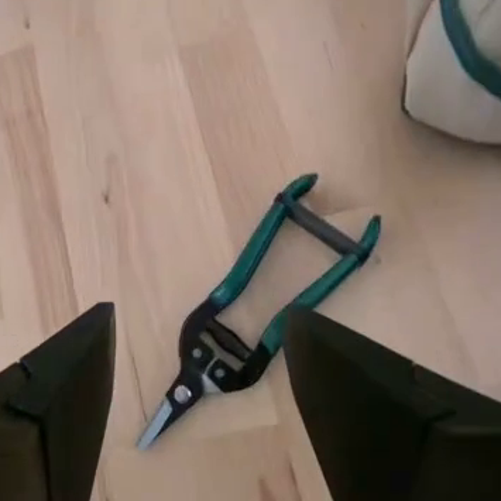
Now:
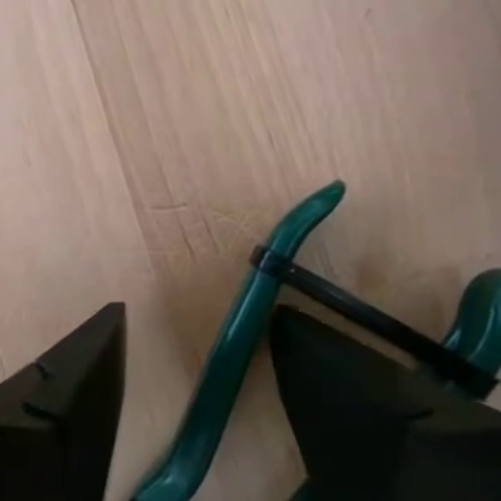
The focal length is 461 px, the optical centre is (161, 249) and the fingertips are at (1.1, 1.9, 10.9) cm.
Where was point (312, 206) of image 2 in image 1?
[302, 182]
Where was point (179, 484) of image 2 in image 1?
[225, 295]
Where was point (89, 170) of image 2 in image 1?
[194, 160]
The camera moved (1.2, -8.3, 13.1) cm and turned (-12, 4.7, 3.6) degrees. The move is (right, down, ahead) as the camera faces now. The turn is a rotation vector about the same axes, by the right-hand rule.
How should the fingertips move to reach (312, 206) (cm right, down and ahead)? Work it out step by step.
Match in image 1: (302, 182)
Lens distortion: small
With the camera's turn undone = (302, 182) rotated by (12, -4.7, -3.6) degrees = (260, 73)
Disparity in y = 73 − 206 = -133 px
Pixels from centre = 73 − 249 = -176 px
Depth = (focal length × move down − pixels from centre × move ahead) / disparity = (461 × (-8.3) − (-176) × 13.1) / (-133) = (-3826.3 − (-2305.6)) / (-133) = -1520.7 / (-133) = 11.4 cm
Right of the camera = (x − centre x) × depth / focal length = (312 − 161) × 11.4 / 461 = 3.7 cm
Down from the camera = (y − centre y) × depth / focal length = (206 − 249) × 11.4 / 461 = -1.1 cm
From the fingertips = (right, down, depth) − fingertips = (3.7, -1.1, 11.4) − (1.1, 1.9, 10.9) = (2.6, -3.0, 0.5) cm
Between the fingers? no
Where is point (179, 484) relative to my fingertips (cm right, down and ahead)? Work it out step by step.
Match in image 1: (225, 295)
Lens distortion: small
With the camera's turn undone = (225, 295) rotated by (12, -4.7, -3.6) degrees = (186, 195)
Disparity in y = 195 − 484 = -289 px
Pixels from centre = 195 − 249 = -54 px
Depth = (focal length × move down − pixels from centre × move ahead) / disparity = (461 × (-8.3) − (-54) × 13.1) / (-289) = (-3826.3 − (-707.4)) / (-289) = -3118.9 / (-289) = 10.8 cm
Right of the camera = (x − centre x) × depth / focal length = (179 − 161) × 10.8 / 461 = 0.4 cm
Down from the camera = (y − centre y) × depth / focal length = (484 − 249) × 10.8 / 461 = 5.5 cm
From the fingertips = (right, down, depth) − fingertips = (0.4, 5.5, 10.8) − (1.1, 1.9, 10.9) = (-0.7, 3.6, -0.1) cm
Between the fingers? no
